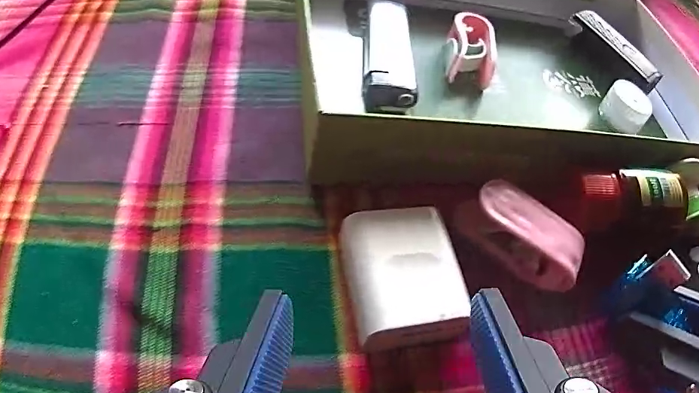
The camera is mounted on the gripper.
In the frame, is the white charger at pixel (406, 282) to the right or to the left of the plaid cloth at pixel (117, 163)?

Right.

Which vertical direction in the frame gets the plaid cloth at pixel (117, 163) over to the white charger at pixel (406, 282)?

Down.

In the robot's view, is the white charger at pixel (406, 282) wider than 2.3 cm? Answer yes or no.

Yes.

